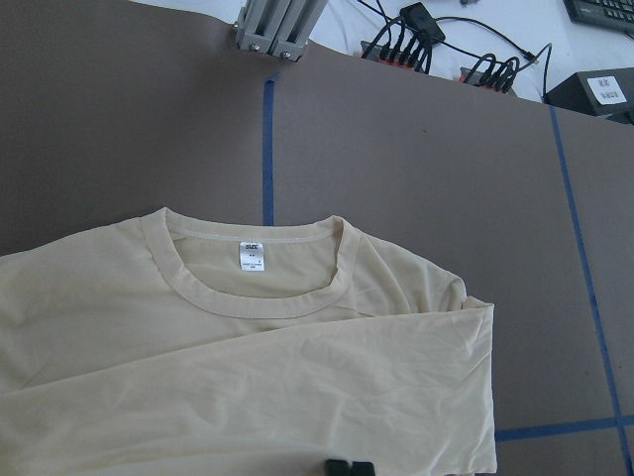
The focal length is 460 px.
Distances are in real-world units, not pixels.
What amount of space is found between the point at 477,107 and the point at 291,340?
1.257ft

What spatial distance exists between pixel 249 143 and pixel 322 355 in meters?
0.204

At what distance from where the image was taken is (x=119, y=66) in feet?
1.326

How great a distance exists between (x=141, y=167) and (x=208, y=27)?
0.547 ft

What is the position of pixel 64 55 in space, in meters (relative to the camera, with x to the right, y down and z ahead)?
(-0.214, -0.157, 0.388)

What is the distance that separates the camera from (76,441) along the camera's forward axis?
11.99 inches

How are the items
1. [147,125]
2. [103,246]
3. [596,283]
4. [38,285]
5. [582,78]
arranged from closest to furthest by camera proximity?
[38,285] → [103,246] → [147,125] → [596,283] → [582,78]

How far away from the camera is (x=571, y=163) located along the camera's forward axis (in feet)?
1.999

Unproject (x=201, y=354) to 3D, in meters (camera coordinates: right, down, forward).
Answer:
(-0.088, 0.087, 0.351)

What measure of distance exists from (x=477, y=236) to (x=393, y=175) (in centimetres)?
11.7

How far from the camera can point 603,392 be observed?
507mm

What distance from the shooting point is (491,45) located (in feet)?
2.598

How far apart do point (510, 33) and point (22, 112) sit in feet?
2.583

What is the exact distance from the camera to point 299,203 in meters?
0.433

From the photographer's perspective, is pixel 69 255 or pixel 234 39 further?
pixel 234 39

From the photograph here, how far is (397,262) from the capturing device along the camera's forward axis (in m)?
0.447

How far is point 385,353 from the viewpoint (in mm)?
405

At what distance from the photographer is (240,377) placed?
0.356 m

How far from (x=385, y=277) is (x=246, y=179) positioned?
0.158 m

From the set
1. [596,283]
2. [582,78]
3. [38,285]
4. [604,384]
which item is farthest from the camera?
[582,78]

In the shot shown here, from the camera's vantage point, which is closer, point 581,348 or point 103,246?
point 103,246

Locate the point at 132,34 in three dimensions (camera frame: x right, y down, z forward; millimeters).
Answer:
(-169, -188, 418)

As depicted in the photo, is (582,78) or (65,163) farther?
(582,78)
